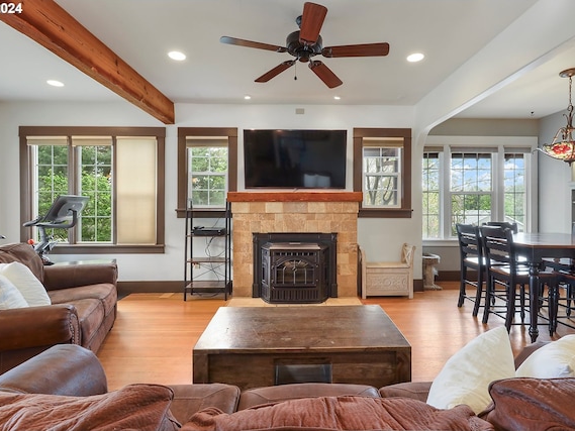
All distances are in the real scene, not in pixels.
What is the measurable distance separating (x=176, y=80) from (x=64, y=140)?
7.07 ft

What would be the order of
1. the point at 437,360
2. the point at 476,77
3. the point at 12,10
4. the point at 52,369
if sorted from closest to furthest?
the point at 52,369 < the point at 12,10 < the point at 437,360 < the point at 476,77

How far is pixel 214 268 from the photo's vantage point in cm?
450

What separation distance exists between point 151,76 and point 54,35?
1.29m

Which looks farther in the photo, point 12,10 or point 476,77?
point 476,77

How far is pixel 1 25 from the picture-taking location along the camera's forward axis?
2.61 metres

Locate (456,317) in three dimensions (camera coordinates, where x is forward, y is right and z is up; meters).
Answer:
(3.38, 1.91, -1.15)

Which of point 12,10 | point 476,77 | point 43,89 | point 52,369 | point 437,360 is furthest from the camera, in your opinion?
point 43,89

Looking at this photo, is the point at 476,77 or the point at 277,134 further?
the point at 277,134

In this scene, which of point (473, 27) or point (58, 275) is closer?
point (473, 27)

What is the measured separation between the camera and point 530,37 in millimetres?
2246

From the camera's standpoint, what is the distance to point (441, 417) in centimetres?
62

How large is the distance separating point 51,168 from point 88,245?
126 cm

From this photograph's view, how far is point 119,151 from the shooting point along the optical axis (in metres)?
4.50

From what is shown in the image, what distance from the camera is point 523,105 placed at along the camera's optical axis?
434 cm

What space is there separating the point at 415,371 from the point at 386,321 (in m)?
0.63

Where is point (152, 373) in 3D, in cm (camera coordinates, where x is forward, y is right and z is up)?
(232, -100, -118)

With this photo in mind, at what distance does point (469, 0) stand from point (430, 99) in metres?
1.86

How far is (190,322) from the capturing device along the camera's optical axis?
3.36m

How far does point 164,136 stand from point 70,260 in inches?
87.1

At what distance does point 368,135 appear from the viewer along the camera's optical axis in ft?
14.6

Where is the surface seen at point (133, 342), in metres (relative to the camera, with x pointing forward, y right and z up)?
(2.88, -1.40, -1.17)

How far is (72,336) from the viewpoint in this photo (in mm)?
1936
